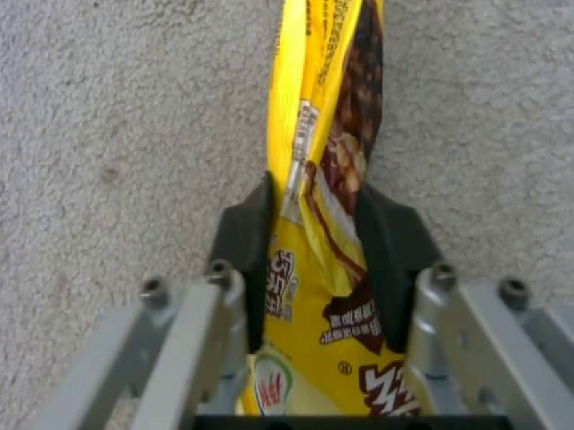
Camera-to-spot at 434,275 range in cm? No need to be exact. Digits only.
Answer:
8
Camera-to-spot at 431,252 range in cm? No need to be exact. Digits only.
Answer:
9
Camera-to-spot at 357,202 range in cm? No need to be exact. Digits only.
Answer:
11
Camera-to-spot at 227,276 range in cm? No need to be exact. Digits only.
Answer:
8
